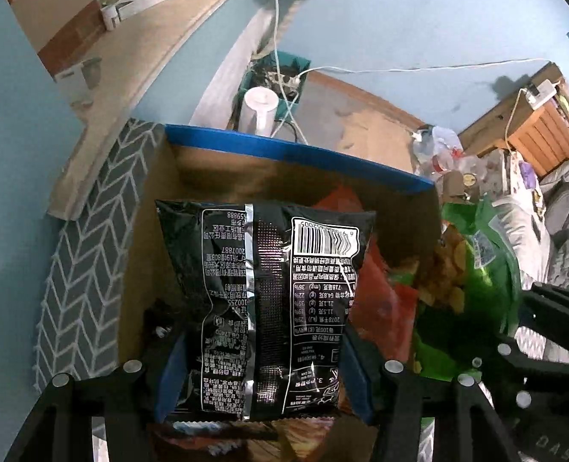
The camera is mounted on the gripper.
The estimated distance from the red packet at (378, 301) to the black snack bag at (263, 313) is 10 centimeters.
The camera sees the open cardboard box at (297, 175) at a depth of 21 centimeters.
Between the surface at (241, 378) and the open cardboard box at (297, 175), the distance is 16 centimeters.
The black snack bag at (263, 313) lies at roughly 9 centimeters from the camera.
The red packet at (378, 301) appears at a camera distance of 16 centimeters.
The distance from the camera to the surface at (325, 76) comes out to 117 centimeters.
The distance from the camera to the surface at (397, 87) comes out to 110 centimeters.
